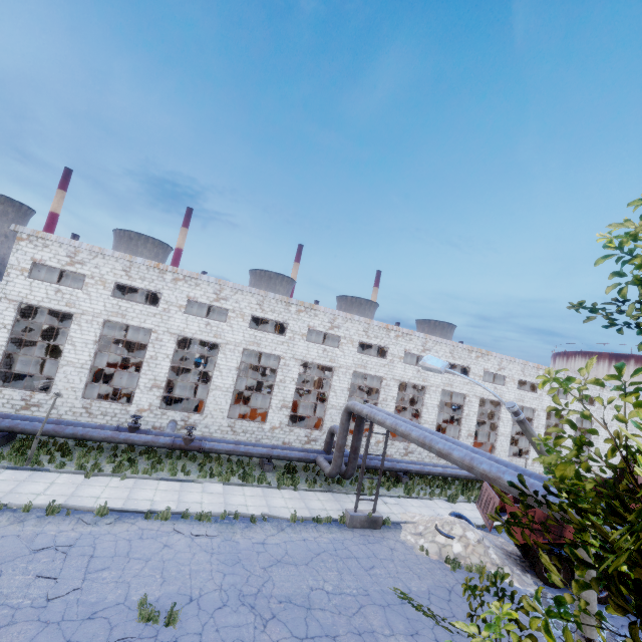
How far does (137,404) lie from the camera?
2109 centimetres

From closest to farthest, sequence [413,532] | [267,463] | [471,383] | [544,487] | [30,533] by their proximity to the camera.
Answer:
[544,487] → [30,533] → [413,532] → [267,463] → [471,383]

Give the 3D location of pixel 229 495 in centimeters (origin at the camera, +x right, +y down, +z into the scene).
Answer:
(-443, 839, 1548)

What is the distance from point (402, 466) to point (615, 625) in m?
11.8

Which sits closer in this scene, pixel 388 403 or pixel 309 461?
pixel 309 461

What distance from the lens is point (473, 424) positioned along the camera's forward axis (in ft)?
98.7

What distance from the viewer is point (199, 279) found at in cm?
2269

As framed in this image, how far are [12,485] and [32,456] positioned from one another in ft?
6.25

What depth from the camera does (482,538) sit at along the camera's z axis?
48.6ft

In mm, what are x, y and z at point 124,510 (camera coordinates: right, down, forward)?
(-7503, 7234, 12281)

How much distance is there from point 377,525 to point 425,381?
15.5m

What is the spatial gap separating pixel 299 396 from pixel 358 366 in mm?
14974

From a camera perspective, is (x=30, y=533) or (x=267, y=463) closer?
(x=30, y=533)

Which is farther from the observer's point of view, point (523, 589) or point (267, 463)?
point (267, 463)

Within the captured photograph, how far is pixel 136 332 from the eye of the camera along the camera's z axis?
37406 mm

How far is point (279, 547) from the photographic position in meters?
12.2

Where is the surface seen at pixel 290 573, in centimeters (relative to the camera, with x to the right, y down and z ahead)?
(-104, 855, 1088)

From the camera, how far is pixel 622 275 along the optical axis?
3.20m

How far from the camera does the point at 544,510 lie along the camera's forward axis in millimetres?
7461

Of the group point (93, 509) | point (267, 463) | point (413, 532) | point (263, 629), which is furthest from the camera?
point (267, 463)

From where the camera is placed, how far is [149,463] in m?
17.1

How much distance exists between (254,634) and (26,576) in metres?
6.28

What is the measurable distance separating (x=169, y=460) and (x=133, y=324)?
9.26m
